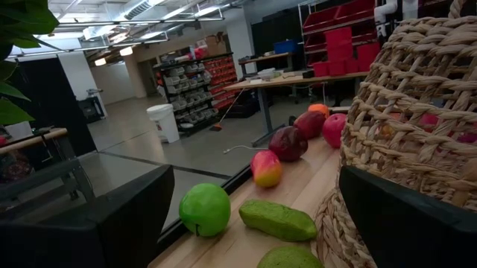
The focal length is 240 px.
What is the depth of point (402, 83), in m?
0.18
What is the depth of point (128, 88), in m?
5.87
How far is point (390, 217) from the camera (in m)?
0.08
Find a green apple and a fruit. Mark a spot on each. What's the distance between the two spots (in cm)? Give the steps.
Green apple: pixel (204, 207), depth ≈ 36.0 cm
Fruit: pixel (285, 222), depth ≈ 32.7 cm
Gap in the image plane ≈ 11.6 cm
Depth gap = 36.0 − 32.7 = 3.3 cm
Straight-line distance = √(gap in the image plane² + depth gap²) = √(11.6² + 3.3²) = 12.1 cm
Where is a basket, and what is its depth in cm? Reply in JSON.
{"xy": [414, 151], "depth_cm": 17.1}
